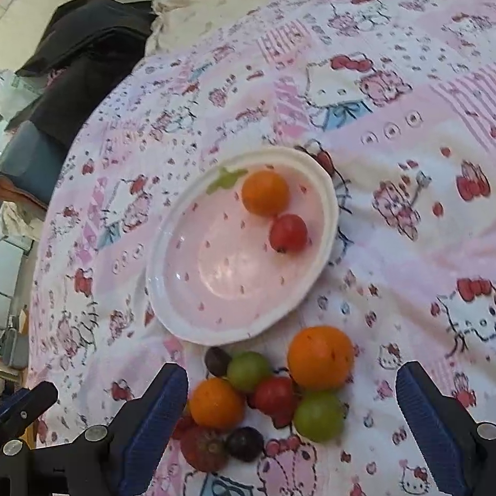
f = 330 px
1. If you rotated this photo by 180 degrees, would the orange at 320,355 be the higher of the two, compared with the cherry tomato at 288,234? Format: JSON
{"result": "yes"}
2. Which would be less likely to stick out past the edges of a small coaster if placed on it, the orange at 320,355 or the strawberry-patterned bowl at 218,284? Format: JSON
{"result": "the orange"}
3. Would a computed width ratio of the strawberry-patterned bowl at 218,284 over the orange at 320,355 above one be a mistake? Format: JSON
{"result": "no"}
